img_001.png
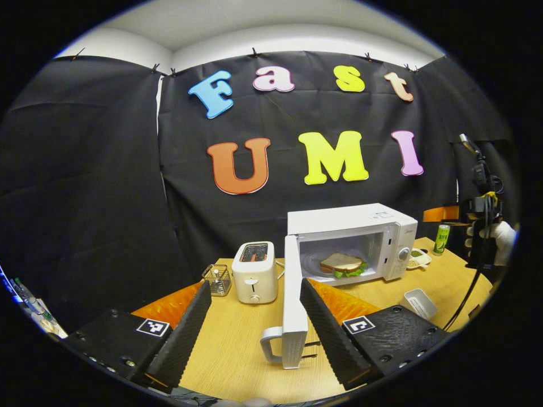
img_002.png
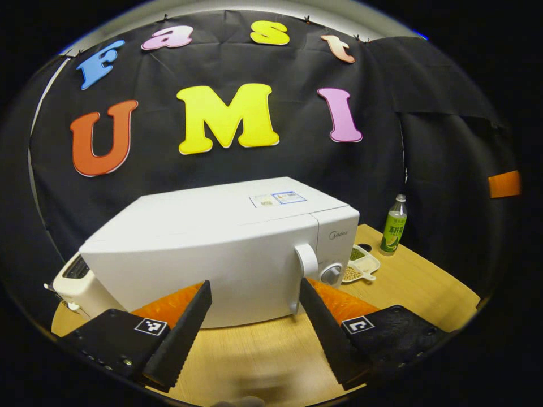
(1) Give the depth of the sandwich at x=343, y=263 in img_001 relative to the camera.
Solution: Its depth is about 51.1cm.
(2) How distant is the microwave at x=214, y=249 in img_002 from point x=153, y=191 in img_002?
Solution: About 44.5cm apart.
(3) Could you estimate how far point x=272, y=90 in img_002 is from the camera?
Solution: About 54.6cm from the camera.
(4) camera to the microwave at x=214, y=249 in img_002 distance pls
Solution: Around 17.5cm.
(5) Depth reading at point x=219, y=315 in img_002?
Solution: About 22.0cm.
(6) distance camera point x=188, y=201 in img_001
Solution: 77.8cm.
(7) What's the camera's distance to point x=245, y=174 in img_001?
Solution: 80.0cm.
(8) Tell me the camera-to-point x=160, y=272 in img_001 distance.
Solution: It's 68.0cm away.
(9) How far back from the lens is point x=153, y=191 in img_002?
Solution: That's 47.9cm.
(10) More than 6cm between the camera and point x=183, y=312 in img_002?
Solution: yes
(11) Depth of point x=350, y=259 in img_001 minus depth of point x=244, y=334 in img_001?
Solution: Point x=350, y=259 in img_001 is 18.9cm farther back.
